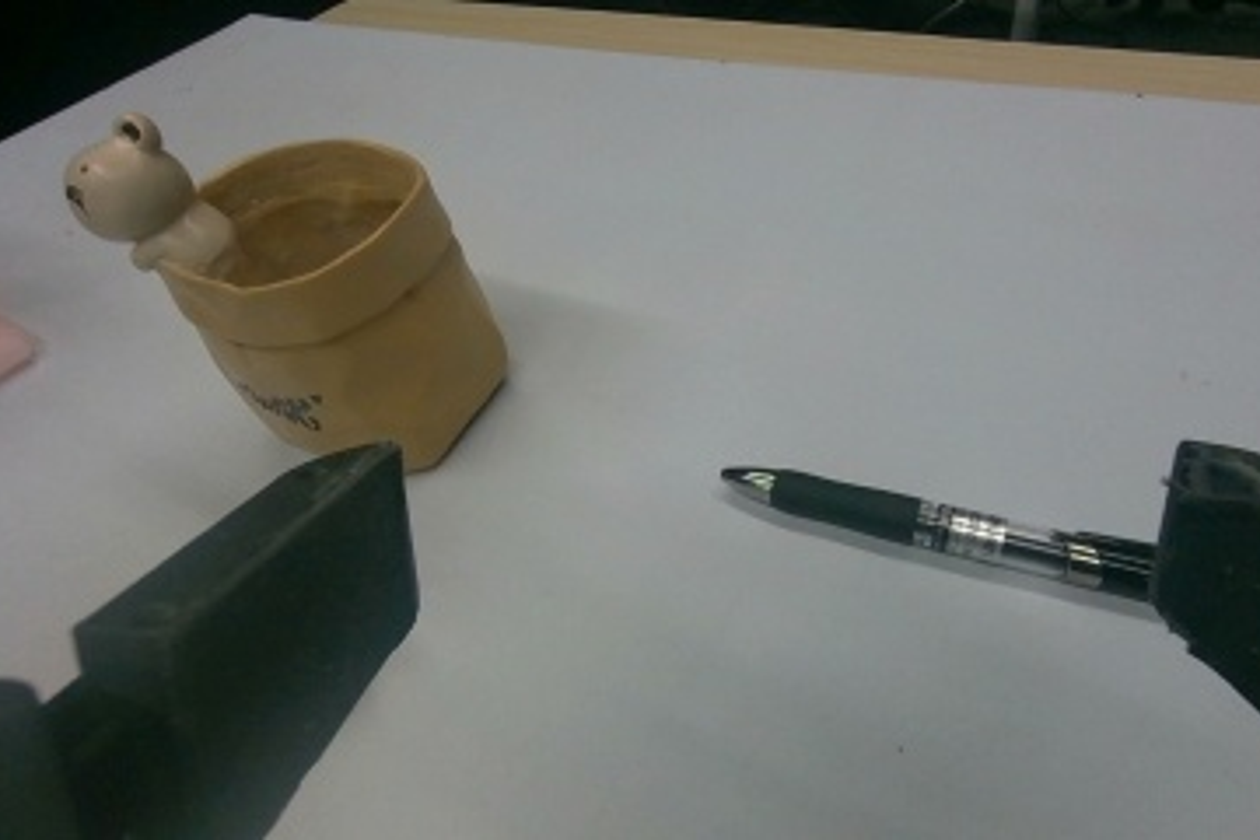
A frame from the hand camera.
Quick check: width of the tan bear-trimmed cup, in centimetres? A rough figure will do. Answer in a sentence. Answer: Width-wise, the tan bear-trimmed cup comes in at 7 centimeters.
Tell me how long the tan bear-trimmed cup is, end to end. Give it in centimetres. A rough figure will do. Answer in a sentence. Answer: In the real world, the longest dimension of the tan bear-trimmed cup is about 10 centimeters.
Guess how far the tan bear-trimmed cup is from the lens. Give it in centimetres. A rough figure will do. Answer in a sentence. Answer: From where the picture was taken, the tan bear-trimmed cup is about 19 centimeters away.
